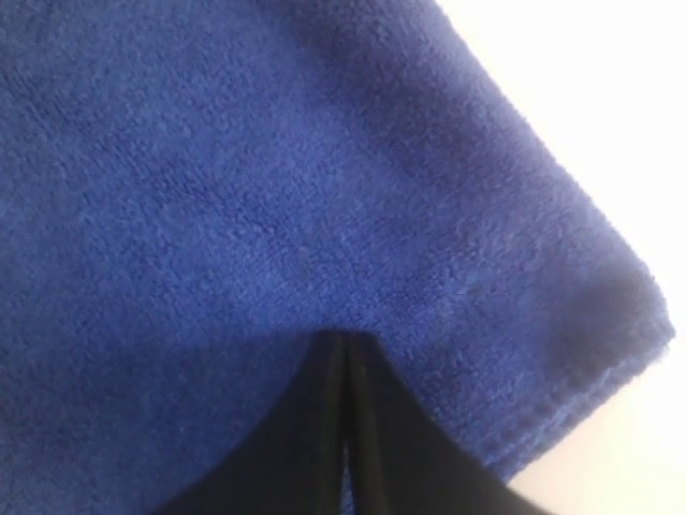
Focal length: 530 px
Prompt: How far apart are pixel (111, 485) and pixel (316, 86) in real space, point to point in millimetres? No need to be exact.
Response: 92 mm.

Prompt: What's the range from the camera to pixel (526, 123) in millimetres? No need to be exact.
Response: 118 mm.

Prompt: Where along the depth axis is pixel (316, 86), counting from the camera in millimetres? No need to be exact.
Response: 109 mm.

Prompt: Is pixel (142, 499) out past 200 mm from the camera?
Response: No.

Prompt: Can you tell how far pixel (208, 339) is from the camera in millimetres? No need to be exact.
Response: 110 mm.

